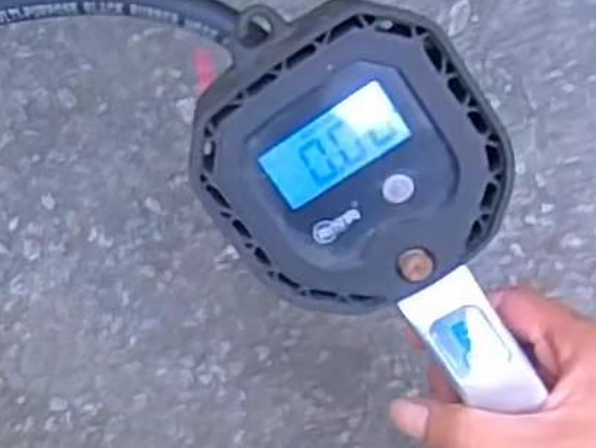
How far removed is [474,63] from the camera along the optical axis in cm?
63.5

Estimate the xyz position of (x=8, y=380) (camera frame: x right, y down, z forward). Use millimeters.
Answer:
(-195, 106, 562)

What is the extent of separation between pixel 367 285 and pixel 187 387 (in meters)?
0.297

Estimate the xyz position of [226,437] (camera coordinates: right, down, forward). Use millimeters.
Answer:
(-50, 145, 599)

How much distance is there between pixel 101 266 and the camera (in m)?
0.576

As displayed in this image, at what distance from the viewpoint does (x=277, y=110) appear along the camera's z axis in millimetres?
303

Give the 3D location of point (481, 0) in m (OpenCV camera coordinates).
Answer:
(0.106, -0.141, 0.634)

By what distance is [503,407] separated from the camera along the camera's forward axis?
35.6 centimetres

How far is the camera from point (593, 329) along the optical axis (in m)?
0.369

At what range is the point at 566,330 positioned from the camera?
0.373m

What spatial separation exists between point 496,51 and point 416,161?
34.3cm

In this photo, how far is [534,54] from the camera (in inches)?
25.24

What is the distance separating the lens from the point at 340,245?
32.1 centimetres

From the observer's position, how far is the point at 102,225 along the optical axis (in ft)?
1.891
